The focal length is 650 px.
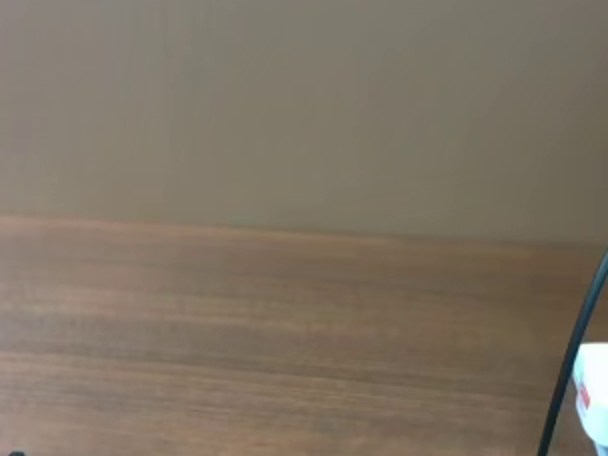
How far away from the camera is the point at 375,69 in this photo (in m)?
0.581

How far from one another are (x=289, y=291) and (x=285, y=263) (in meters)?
0.056

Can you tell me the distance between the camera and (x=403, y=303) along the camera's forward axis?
0.515m

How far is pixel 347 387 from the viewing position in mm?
416

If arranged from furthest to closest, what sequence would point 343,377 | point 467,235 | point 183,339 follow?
point 467,235
point 183,339
point 343,377

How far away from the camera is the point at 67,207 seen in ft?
2.232

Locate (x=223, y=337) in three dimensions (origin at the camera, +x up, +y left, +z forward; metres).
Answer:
(-0.080, 0.058, 0.474)

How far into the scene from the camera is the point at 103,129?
0.641 meters

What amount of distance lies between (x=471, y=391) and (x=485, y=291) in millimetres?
140

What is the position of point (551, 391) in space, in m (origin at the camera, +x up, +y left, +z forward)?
(-0.107, -0.162, 0.409)

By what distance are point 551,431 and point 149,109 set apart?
0.452 metres

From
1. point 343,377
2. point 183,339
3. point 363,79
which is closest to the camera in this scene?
point 343,377

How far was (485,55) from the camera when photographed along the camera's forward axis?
0.562 metres

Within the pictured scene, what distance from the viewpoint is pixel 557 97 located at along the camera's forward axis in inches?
22.34

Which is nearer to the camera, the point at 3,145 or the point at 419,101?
the point at 419,101

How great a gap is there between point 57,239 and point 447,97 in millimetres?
389

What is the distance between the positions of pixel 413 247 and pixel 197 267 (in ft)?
0.658

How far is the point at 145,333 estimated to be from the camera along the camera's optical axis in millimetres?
479

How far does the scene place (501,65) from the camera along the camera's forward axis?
0.563m

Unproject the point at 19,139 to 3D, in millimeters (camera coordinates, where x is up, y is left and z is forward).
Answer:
(86, 277, 658)

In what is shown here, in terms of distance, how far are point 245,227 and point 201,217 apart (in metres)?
0.046

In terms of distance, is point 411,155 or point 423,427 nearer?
point 423,427

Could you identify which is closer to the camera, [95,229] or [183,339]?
[183,339]
